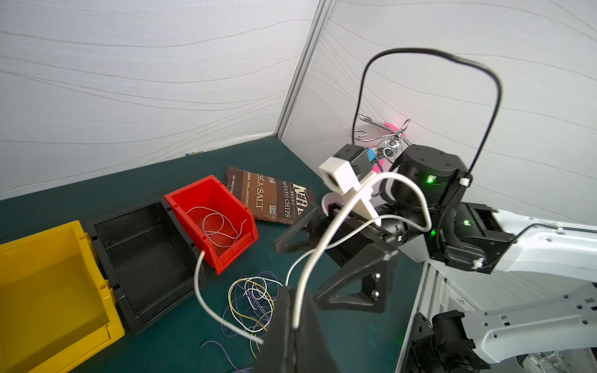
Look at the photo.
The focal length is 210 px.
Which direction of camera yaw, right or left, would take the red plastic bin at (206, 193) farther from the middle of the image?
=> right
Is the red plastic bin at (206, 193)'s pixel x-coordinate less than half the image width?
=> yes
